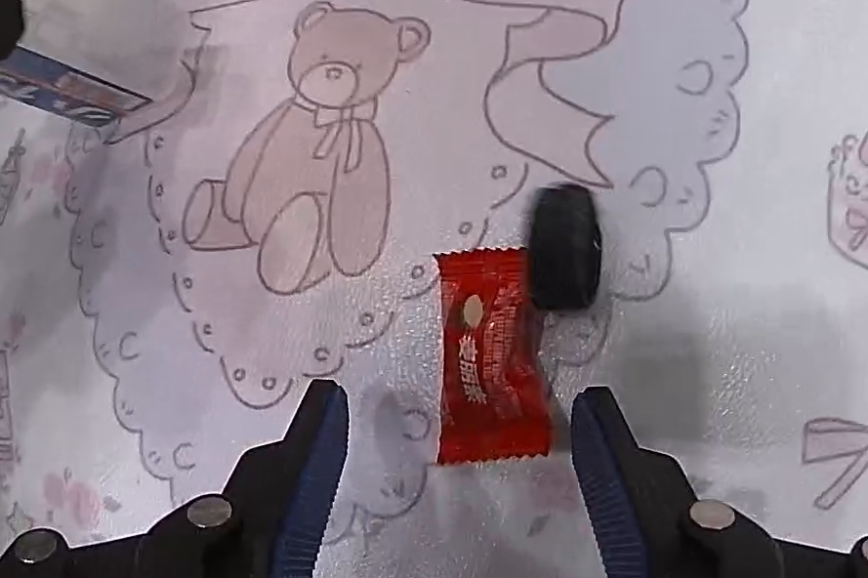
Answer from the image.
1. Before I do anything, I need to know how wide the red candy packet near [493, 392] is.
19mm or so.
2. The red candy packet near [493, 392] — real length?
It comes to about 45mm.
